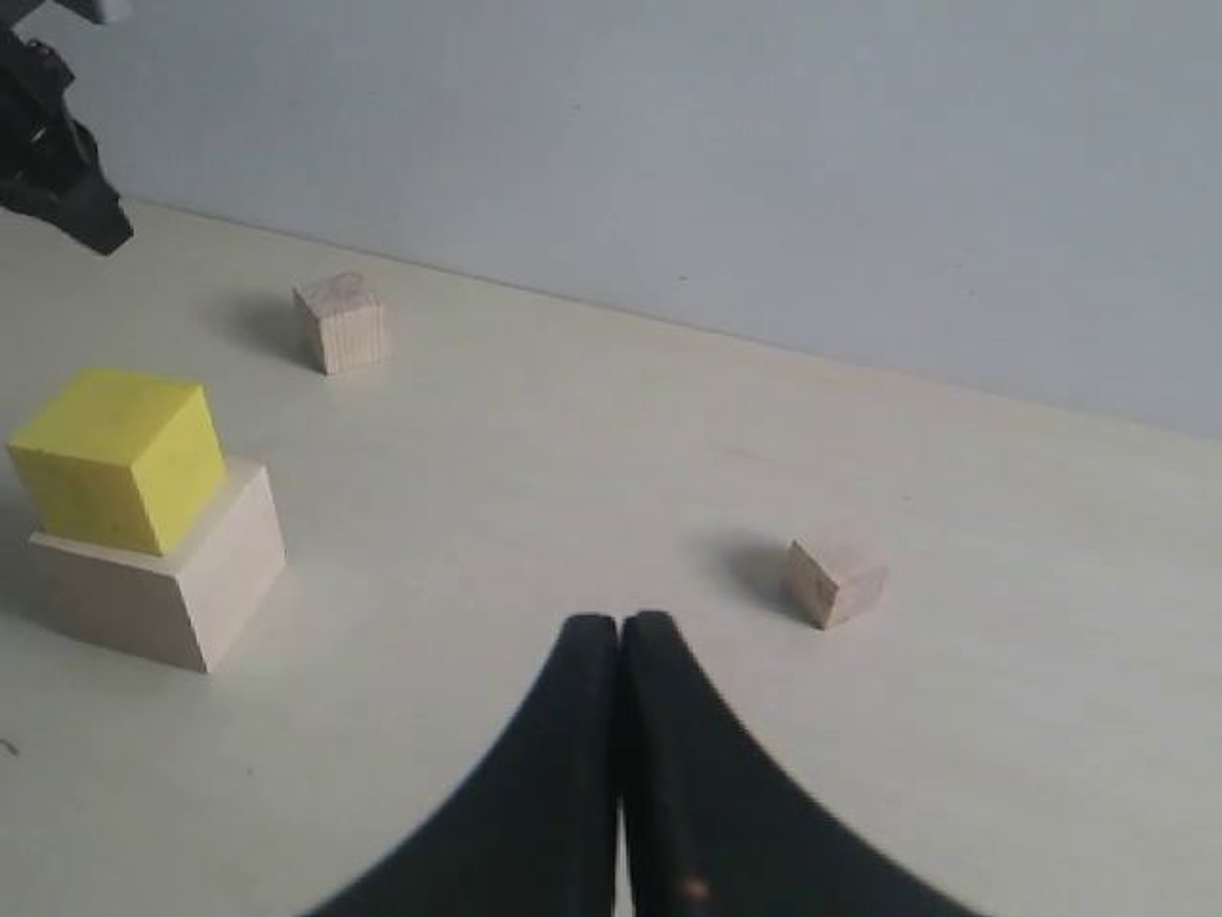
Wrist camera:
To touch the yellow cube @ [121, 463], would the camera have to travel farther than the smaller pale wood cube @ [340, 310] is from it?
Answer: no
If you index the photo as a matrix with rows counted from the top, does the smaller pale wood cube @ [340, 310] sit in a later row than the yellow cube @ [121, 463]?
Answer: no
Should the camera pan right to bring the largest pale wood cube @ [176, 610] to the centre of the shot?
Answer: no
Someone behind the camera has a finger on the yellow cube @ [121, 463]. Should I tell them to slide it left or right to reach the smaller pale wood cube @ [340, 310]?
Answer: right
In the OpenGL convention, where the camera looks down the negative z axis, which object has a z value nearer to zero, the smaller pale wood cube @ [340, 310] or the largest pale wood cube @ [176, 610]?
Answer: the largest pale wood cube
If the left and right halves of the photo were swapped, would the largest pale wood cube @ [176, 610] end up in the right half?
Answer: yes
